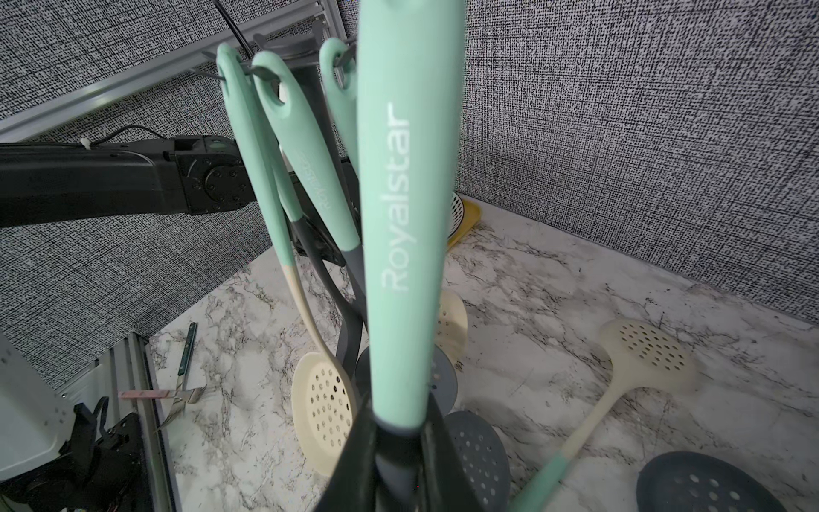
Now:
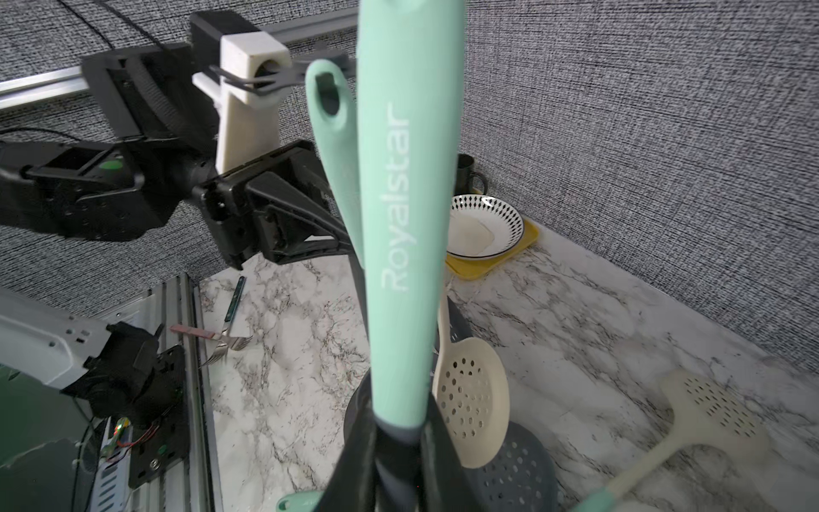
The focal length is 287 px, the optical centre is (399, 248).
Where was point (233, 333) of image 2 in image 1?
[189, 385]
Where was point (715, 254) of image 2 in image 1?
[635, 200]
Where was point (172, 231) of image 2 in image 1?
[105, 293]
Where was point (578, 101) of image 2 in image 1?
[488, 76]
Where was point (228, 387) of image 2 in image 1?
[189, 444]
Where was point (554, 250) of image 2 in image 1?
[496, 225]
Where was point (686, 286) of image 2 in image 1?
[618, 233]
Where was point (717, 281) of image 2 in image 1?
[641, 224]
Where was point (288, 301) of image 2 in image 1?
[242, 338]
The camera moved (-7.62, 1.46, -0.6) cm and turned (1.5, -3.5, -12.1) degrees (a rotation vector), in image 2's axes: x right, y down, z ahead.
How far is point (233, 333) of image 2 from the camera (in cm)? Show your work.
Match in image 1: (189, 385)
Lens distortion: small, but non-square pixels can throw off triangulation
Depth ≈ 55.3 cm
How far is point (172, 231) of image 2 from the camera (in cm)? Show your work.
Match in image 1: (105, 293)
Lens distortion: small
Corrected for the turn = (105, 293) rotated by (-1.5, 3.5, 12.1) degrees = (135, 240)
Shift in x = 135 − 172 = -37 px
Pixels from centre = 135 − 399 = -264 px
Depth = (focal length × move right − pixels from centre × move ahead) / shift = (287 × (-7.62) − (-264) × (-0.6)) / (-37) = (-2186.94 − 158.4) / (-37) = -2345.34 / (-37) = 63.4 cm
